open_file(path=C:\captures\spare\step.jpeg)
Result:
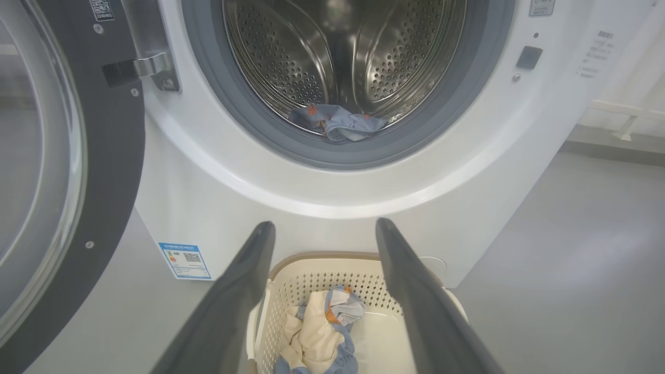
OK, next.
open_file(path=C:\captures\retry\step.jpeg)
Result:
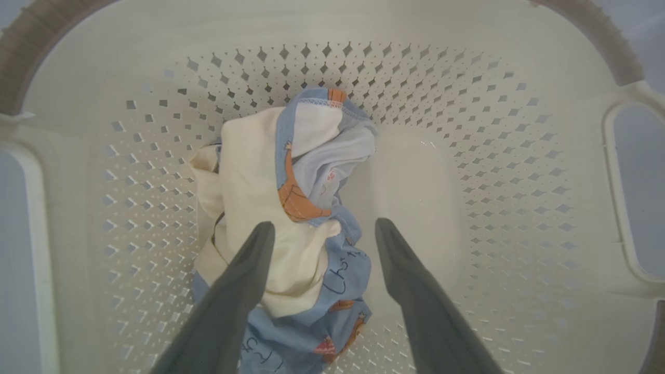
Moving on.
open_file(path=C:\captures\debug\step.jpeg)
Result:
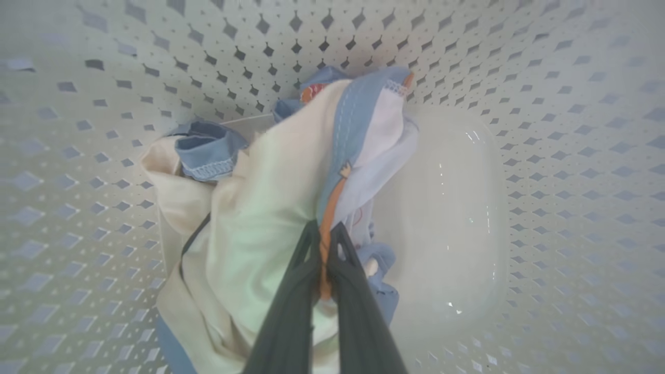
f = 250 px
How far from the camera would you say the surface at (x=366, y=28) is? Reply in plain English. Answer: Around 0.112 m.
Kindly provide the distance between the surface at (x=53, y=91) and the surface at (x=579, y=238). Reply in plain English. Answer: I'd say 0.265 m.
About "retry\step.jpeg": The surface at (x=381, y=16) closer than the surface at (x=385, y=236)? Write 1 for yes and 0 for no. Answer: 0
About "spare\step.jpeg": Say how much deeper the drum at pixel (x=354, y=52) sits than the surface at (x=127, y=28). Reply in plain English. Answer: It's 0.350 m farther away.
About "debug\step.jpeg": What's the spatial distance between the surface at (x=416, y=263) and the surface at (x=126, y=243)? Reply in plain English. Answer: approx 0.195 m
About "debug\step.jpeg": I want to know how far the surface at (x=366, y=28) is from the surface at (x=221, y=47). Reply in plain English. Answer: roughly 0.064 m
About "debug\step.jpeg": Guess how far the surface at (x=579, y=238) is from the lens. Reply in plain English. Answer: Maybe 0.149 m.
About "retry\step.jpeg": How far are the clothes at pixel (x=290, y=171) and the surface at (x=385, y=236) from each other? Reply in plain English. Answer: I get 0.085 m.
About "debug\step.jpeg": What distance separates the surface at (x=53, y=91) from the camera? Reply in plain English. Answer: About 0.085 m.
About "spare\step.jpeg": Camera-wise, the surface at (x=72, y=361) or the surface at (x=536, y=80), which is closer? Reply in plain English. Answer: The surface at (x=536, y=80) is closest.
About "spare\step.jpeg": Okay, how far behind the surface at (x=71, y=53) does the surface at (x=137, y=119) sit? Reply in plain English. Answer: The gap is 0.070 m.
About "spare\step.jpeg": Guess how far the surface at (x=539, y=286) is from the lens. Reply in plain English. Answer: It's about 0.600 m away.
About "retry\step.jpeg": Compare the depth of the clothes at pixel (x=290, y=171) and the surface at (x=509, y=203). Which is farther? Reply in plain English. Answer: The surface at (x=509, y=203) is the farther one.
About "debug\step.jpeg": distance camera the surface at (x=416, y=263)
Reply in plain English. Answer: Looks like 0.209 m.
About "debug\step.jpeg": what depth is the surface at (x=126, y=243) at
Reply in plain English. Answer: Depth: 0.128 m.
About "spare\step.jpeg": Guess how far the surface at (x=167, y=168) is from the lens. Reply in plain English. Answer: That's 0.332 m.
